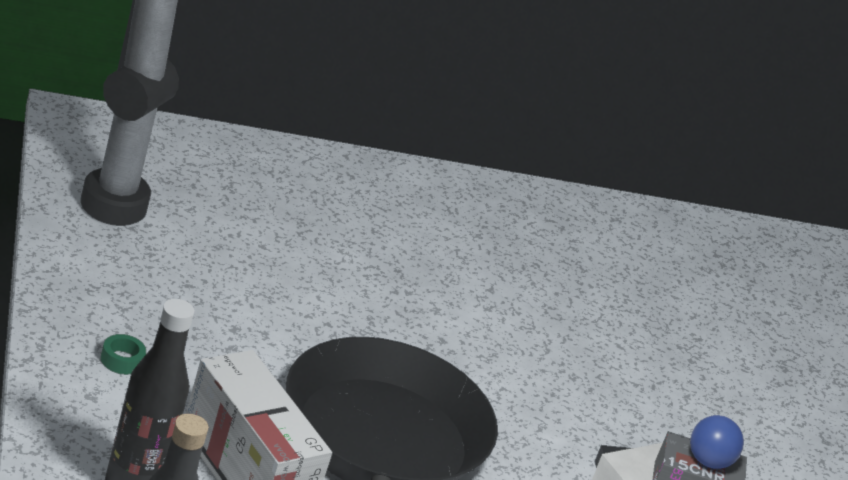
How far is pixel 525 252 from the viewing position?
2804 millimetres

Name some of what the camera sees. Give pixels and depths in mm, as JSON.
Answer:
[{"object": "bottle", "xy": [153, 399], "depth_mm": 2150}, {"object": "pan", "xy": [392, 410], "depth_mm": 2459}]

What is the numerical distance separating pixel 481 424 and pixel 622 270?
0.47 meters

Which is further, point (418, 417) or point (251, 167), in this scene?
point (251, 167)

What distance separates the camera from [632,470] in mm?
2377

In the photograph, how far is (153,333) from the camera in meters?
2.46

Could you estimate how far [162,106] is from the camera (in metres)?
4.30

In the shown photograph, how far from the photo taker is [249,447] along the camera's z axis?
222.6 centimetres

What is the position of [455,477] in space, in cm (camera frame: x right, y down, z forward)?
(3.3, 25.2, 233.2)

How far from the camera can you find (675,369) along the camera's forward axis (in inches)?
105.53

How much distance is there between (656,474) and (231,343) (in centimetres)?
50.4

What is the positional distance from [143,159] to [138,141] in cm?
3.4

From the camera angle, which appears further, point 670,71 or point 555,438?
point 670,71

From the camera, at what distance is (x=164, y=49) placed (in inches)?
98.61

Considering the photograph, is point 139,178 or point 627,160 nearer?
point 139,178

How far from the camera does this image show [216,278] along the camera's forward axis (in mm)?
2580

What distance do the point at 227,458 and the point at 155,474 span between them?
0.25 meters

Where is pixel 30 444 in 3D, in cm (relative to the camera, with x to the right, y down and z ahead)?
(-40.5, 21.0, 225.8)
